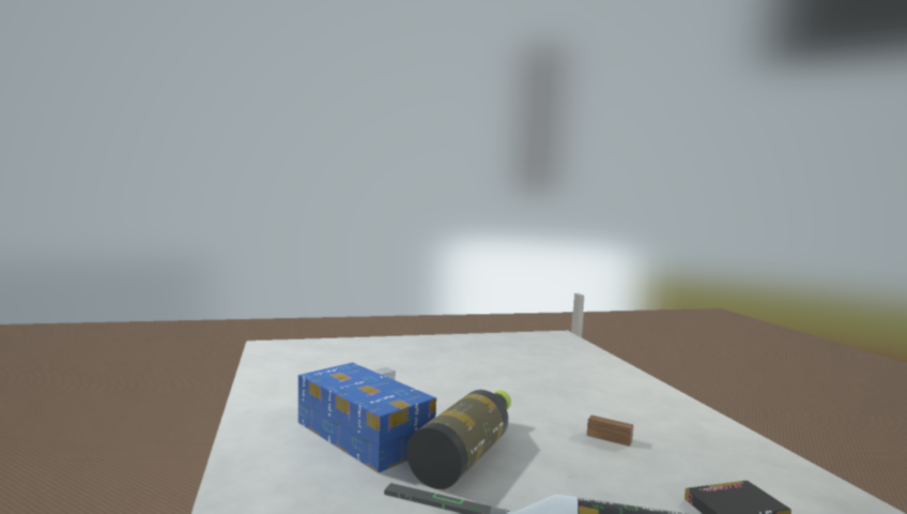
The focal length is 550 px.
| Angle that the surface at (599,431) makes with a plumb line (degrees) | 0° |
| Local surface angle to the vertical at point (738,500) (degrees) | 90° |
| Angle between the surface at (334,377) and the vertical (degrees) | 90° |
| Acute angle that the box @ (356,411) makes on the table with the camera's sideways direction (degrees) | 45° |
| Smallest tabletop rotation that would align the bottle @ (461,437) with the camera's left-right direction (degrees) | 63° |
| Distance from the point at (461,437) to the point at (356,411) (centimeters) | 13 cm |
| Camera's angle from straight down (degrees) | 83° |
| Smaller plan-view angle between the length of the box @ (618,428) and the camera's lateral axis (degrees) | 29° |
